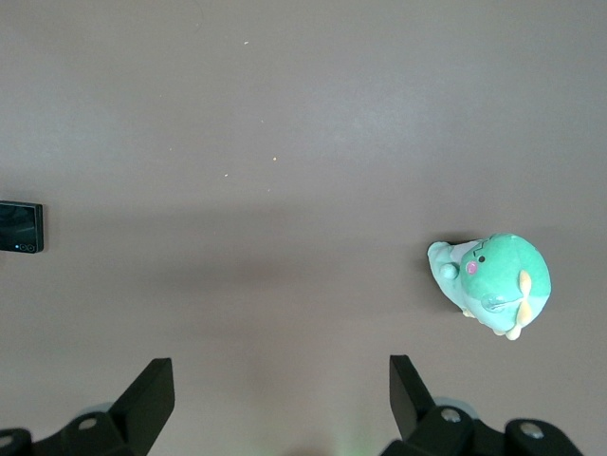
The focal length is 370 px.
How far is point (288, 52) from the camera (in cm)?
54.9
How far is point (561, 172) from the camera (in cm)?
56.4
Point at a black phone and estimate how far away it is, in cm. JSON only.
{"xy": [22, 228], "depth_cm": 60.7}
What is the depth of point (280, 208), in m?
0.595
